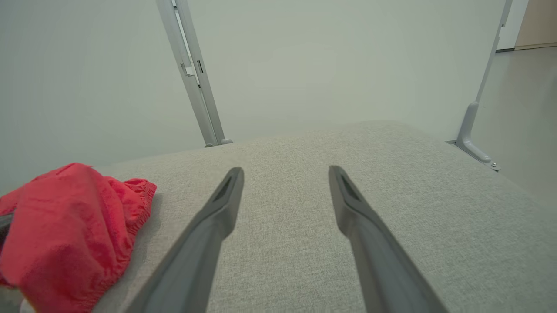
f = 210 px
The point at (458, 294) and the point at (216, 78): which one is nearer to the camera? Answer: the point at (458, 294)
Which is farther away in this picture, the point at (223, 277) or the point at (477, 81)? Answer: the point at (477, 81)
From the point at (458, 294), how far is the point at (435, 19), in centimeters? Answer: 77.5 centimeters
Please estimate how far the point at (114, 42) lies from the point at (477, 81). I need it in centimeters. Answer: 116.2 centimeters
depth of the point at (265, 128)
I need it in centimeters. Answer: 75.2 centimeters
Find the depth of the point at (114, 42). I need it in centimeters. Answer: 57.0 centimeters
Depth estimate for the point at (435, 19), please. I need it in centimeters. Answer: 62.7 centimeters
